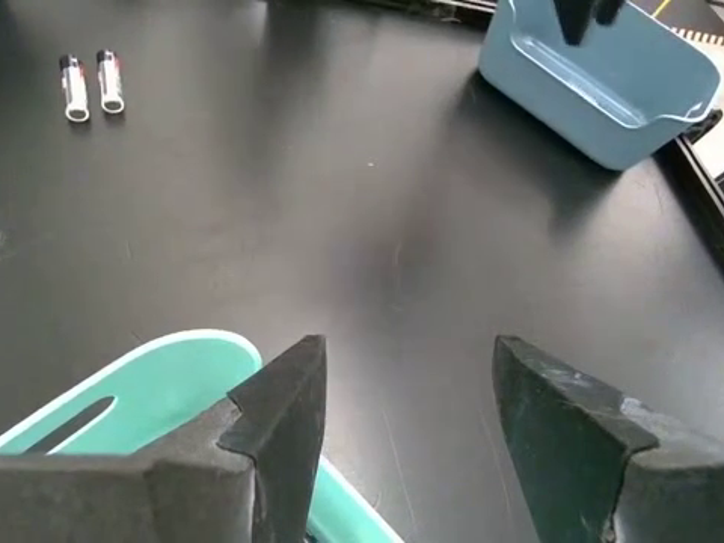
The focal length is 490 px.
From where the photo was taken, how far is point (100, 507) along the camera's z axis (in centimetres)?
3.7

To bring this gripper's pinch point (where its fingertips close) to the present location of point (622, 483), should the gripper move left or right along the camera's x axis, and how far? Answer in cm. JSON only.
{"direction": "right", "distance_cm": 2.2}

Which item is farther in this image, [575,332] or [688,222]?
[688,222]

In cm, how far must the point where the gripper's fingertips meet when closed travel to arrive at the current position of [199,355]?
11.6

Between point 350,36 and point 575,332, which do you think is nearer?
point 575,332

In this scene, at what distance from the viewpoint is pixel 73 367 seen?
25.2 cm

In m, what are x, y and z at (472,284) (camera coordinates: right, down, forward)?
(0.079, 0.009, 0.349)

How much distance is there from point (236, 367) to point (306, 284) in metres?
0.115

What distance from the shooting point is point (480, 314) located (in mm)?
340

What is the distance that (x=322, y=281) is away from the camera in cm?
31.6

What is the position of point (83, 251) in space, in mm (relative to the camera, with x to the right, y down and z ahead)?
(-160, -12, 280)

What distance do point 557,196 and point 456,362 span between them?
192 millimetres

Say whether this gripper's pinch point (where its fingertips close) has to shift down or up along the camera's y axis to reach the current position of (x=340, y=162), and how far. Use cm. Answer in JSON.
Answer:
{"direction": "up", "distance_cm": 10.1}

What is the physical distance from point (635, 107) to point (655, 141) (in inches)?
4.95

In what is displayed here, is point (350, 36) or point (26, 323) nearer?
point (26, 323)

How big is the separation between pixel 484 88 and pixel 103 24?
0.333 meters

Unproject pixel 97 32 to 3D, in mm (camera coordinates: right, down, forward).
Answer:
(-201, -181, 370)

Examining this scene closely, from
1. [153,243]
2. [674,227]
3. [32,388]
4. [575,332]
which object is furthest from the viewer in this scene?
[674,227]

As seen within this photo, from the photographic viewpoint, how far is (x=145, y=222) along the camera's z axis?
30.1cm

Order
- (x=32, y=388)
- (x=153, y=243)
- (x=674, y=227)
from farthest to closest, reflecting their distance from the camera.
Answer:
(x=674, y=227) > (x=153, y=243) > (x=32, y=388)

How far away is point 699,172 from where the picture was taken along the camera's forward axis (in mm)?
484

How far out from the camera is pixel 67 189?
29.6 cm

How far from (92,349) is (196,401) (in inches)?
2.98

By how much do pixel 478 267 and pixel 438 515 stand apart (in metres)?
0.169

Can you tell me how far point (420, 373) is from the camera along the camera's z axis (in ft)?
1.009

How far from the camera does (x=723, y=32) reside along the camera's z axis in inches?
118.79

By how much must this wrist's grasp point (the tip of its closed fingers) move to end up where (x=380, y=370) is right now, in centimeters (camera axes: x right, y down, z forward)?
(0.2, 4.1, 19.0)
